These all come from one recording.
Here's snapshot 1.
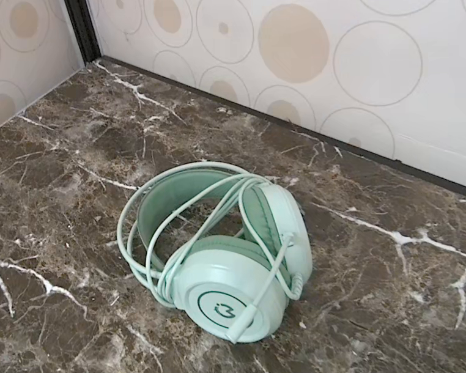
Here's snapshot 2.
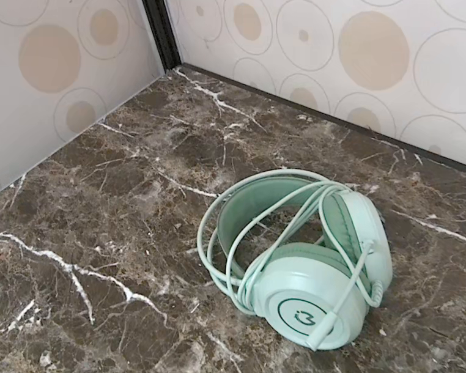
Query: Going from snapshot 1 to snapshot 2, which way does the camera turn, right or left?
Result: left
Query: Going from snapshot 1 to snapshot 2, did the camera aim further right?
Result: no
